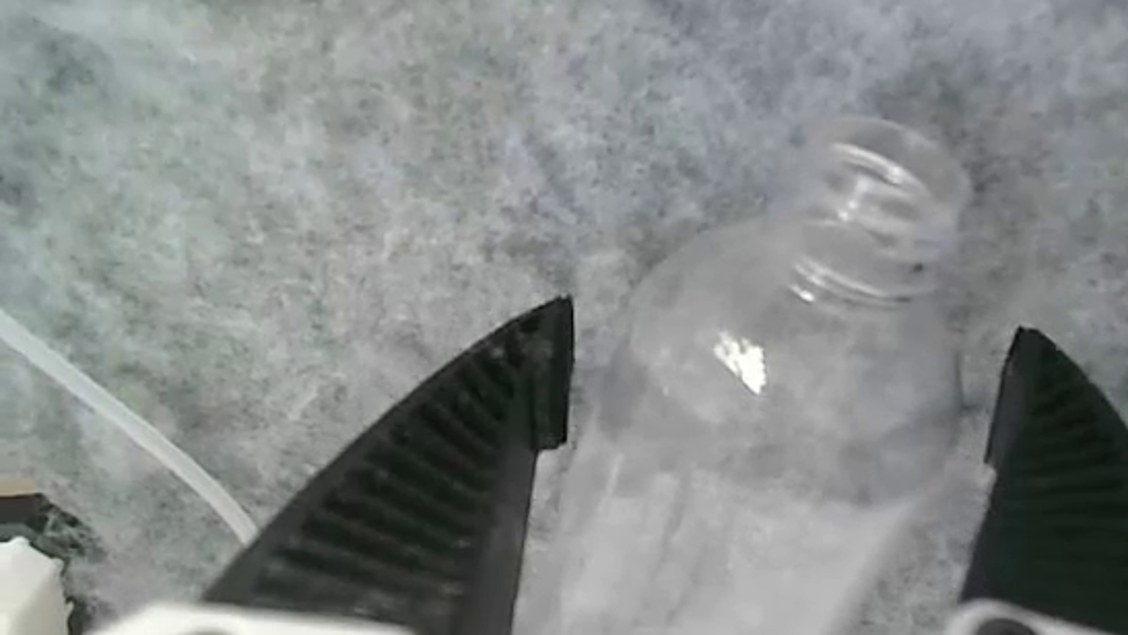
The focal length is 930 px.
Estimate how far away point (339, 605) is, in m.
0.08
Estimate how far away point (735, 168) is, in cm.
12.3
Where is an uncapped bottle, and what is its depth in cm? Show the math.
Position in the image: (786, 413)
Opposite edges: (610, 367), (932, 483)
Apparent size = √((932 − 610)² + (483 − 367)²) = 342 px
True size ≈ 5.1 cm
Distance from the camera = focal length × true size / apparent size = 930 × 5.1 / 342 = 13.9 cm
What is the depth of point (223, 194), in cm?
13.2
